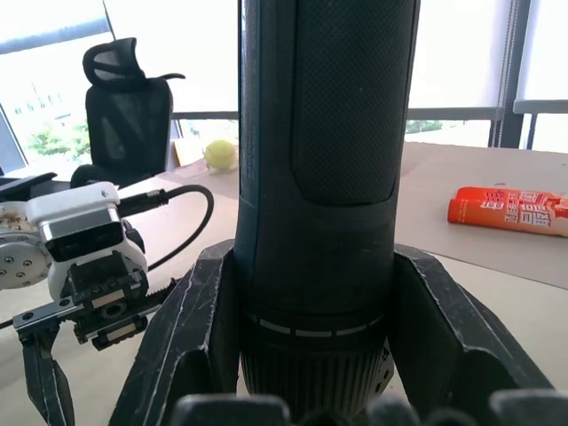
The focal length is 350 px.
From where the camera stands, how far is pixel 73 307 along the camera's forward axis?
192 mm

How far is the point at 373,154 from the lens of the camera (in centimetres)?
6.5

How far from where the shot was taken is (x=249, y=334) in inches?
3.14

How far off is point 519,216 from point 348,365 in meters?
0.401

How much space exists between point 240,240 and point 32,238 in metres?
0.238

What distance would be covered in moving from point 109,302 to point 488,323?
202 millimetres

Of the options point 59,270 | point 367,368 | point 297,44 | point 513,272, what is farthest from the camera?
point 513,272

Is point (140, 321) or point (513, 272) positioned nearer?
point (140, 321)

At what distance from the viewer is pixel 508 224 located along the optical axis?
394 mm

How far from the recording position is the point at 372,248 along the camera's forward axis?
71mm

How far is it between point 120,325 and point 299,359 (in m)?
0.177

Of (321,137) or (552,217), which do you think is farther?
(552,217)

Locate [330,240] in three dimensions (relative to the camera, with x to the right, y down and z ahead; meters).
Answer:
(0.009, 0.006, 0.068)

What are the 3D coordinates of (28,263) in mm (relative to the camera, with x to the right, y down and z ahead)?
(-183, 37, 244)

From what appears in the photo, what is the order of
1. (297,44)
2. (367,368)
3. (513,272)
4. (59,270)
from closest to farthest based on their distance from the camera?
(297,44), (367,368), (59,270), (513,272)

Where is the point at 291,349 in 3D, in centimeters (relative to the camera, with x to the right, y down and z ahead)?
(0.1, 3.0, 7.5)

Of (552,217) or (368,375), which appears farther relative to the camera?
(552,217)

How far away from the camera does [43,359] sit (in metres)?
0.176

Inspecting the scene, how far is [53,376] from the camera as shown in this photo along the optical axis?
0.172m

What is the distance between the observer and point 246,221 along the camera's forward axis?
0.074 metres

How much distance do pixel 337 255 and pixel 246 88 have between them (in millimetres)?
37

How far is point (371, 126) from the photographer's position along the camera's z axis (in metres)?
0.064

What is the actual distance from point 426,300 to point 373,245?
0.015 meters
